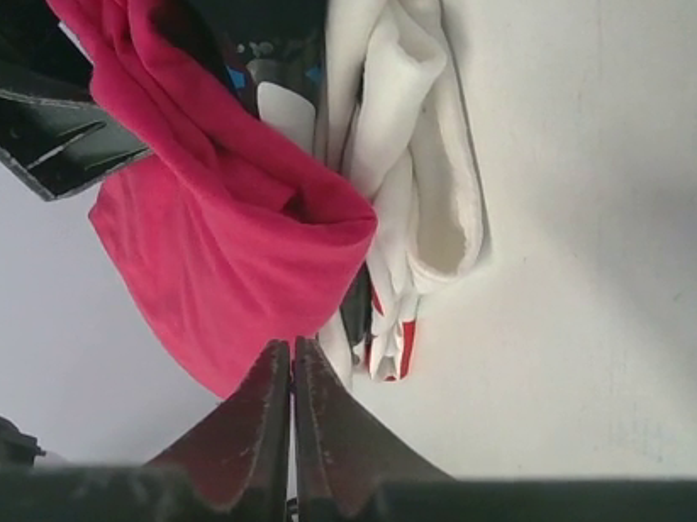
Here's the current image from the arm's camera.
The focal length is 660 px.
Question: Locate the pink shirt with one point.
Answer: (212,256)

